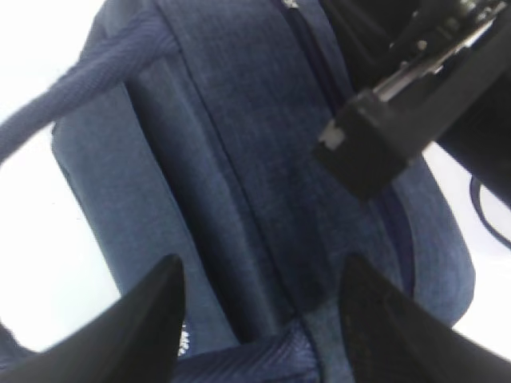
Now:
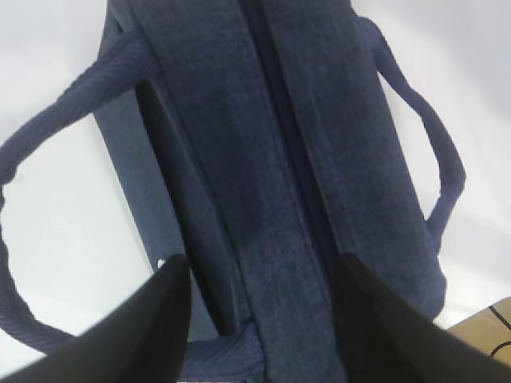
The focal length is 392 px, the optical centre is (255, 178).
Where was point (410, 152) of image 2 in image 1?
hidden
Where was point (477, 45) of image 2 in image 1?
[458, 190]
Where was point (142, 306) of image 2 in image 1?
on the gripper
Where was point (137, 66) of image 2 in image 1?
moved
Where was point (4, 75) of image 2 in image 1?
out of view
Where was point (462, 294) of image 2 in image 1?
out of view
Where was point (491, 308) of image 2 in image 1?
out of view
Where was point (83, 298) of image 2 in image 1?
out of view
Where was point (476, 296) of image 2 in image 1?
out of view
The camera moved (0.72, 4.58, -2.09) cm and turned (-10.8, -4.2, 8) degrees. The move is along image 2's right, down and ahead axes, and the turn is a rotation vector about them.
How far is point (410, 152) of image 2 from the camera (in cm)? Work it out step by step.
Match in image 1: hidden, so can't triangulate
Estimated depth: about 40.0 cm
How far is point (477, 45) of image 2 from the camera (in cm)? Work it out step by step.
Match in image 1: (458, 190)
Lens distortion: small
Corrected for the turn = (458, 190) rotated by (10.8, 4.2, -8) degrees = (495, 82)
Parallax in y = 82 - 45 = 37 px
Pixels from centre = 82 - 178 = -96 px
Depth = (focal length * move down - pixels from centre * move ahead) / parallax = (392 * 4.58 - (-96) * (-2.09)) / 37 = (1795.36 - 200.64) / 37 = 1594.72 / 37 = 43.1 cm
